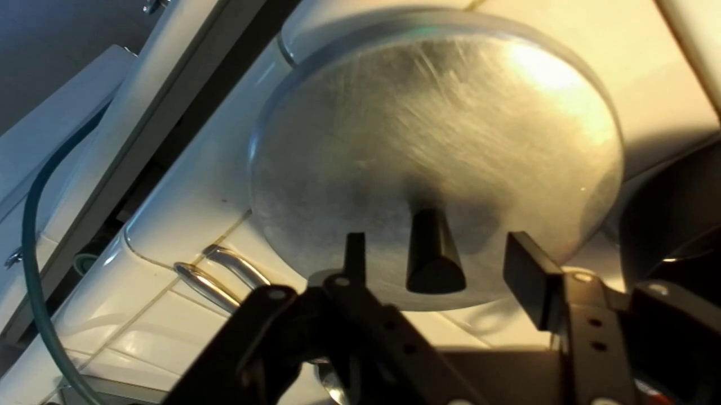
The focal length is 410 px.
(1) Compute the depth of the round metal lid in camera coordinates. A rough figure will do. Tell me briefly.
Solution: The camera is separated from the round metal lid by 14 centimeters.
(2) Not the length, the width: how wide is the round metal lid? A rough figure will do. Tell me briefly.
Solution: The round metal lid is approximately 15 centimeters in width.
